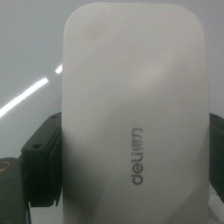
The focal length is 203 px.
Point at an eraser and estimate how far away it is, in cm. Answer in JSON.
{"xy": [134, 116], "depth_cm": 8.4}
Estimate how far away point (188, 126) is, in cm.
8.5
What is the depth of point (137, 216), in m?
0.083
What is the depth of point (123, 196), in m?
0.083
